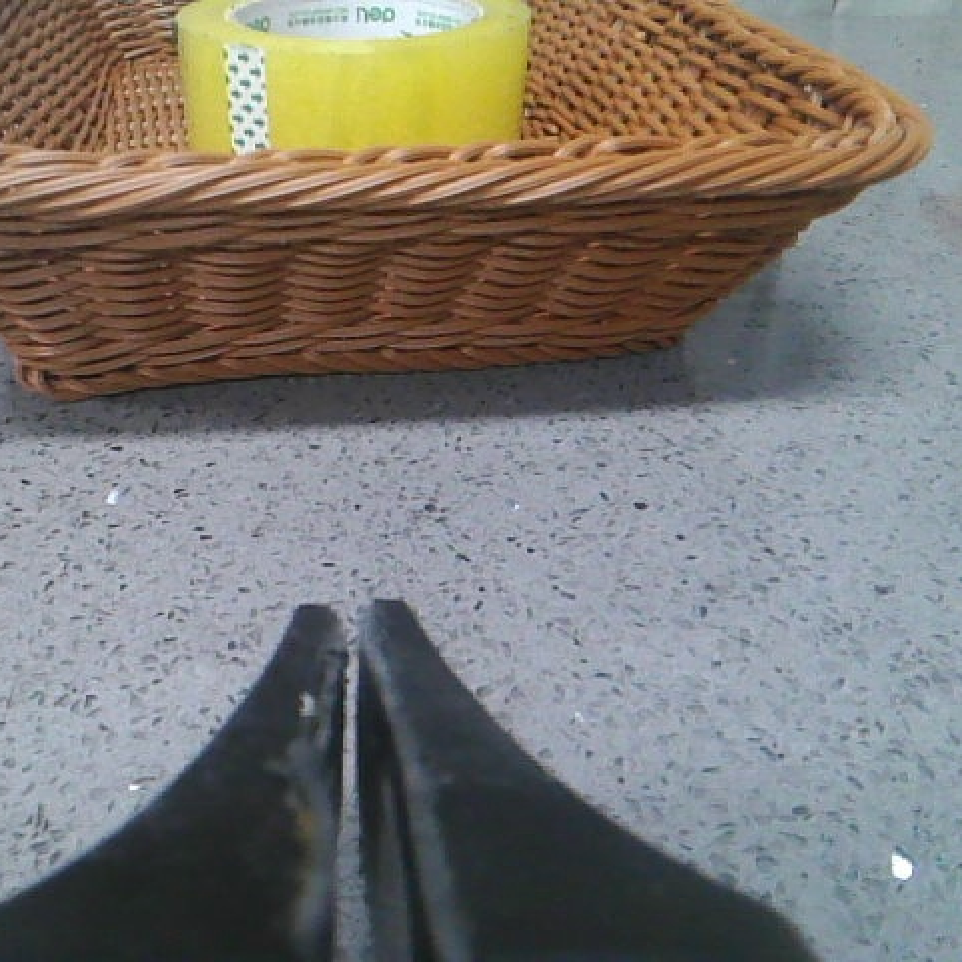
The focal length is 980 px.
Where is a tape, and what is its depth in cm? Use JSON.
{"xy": [283, 75], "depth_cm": 27.3}
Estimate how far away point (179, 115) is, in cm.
39.7
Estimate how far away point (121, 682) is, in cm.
17.2
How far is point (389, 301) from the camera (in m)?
0.228
